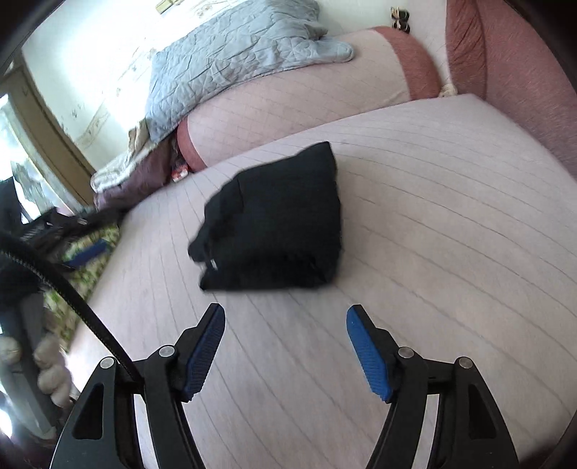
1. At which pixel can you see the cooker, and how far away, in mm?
I'd need a view that shows the cooker, and this one doesn't.
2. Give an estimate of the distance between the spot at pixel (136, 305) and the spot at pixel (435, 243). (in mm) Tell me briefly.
Approximately 436 mm.
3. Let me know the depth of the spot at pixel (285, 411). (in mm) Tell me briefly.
The spot at pixel (285, 411) sits about 137 mm away.
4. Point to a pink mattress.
(433, 235)
